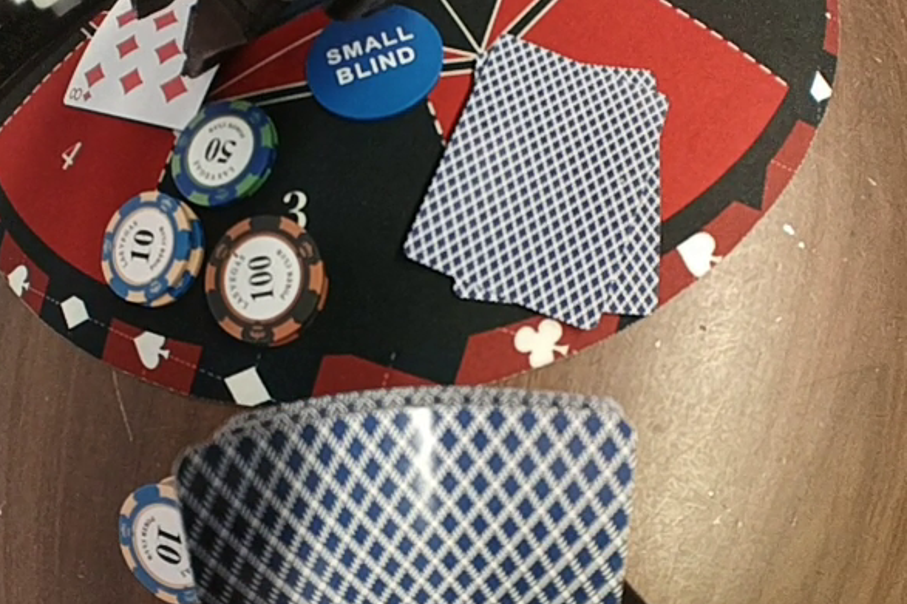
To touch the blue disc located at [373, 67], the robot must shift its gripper 0.8 inches left, 3.6 inches up and 4.7 inches forward.
